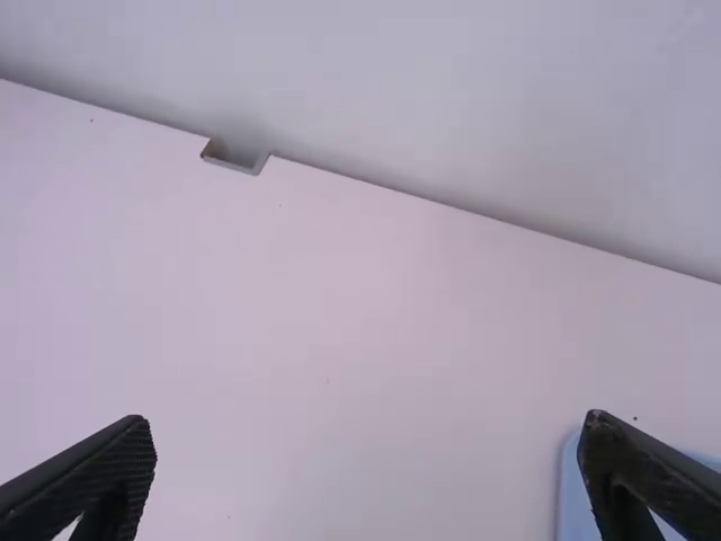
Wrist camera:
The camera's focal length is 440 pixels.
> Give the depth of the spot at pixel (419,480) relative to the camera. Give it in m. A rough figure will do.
The depth is 0.32 metres.
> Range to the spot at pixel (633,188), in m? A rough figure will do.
Somewhere near 0.39 metres.
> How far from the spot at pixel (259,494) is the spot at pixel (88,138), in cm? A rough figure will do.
Close to 39 centimetres.
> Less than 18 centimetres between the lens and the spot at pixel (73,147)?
no
